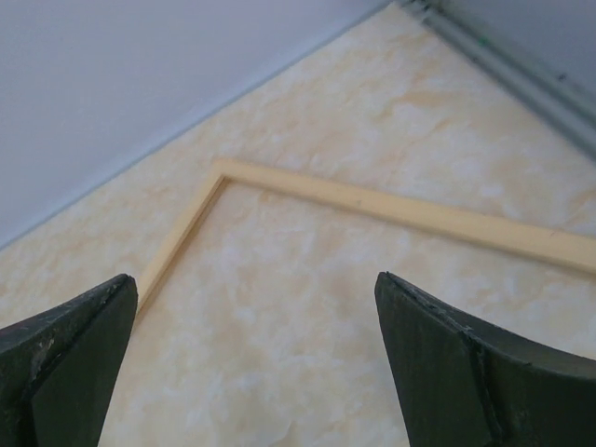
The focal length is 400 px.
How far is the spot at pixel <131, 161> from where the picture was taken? Roughly 555 mm.
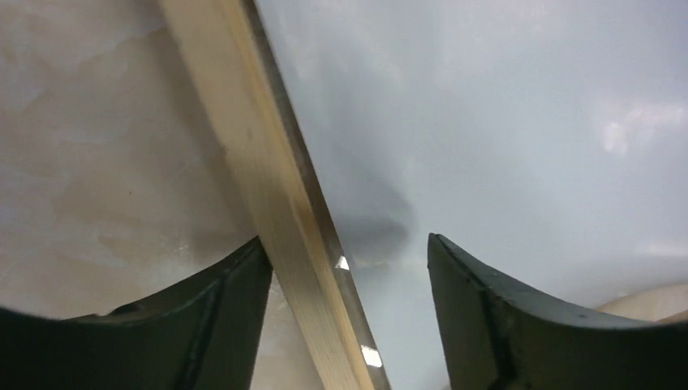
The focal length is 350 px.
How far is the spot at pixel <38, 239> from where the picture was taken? Roughly 126 mm.
